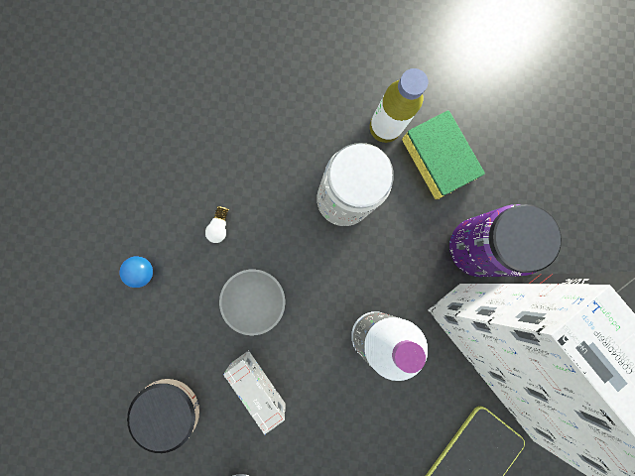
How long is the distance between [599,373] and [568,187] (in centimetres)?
38.7

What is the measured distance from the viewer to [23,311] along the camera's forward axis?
0.586 m

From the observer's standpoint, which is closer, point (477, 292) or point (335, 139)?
point (477, 292)

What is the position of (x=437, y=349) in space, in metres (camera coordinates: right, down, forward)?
(0.160, 0.150, 0.619)

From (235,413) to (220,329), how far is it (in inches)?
4.36

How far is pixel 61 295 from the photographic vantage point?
0.591m

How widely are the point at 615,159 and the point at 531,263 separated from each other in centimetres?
28.4

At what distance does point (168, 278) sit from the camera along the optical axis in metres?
0.603

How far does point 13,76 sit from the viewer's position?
2.018 ft

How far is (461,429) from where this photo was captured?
604 mm

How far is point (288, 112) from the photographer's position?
0.637 m

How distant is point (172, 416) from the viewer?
0.553 meters

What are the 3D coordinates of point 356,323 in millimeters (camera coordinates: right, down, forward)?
(51, 113, 602)

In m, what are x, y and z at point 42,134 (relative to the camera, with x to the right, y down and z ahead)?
(-0.384, -0.145, 0.610)

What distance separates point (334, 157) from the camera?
483 mm

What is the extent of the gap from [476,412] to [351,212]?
325 mm

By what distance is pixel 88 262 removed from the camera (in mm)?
598

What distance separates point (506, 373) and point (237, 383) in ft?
0.984

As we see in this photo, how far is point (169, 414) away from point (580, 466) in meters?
0.471
